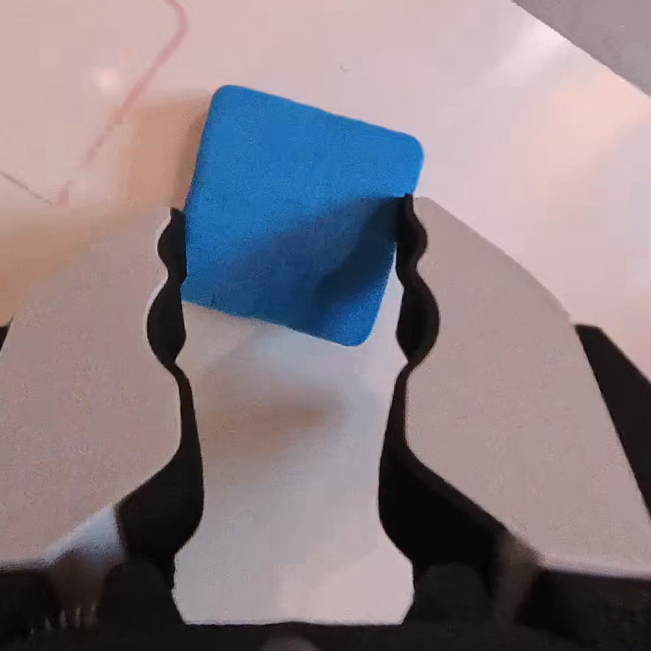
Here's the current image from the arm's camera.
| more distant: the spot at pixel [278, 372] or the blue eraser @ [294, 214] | spot at pixel [278, 372] |
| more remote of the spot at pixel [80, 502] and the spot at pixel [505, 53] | spot at pixel [505, 53] |
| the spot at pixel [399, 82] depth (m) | 0.148 |
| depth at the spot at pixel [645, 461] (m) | 0.077 |
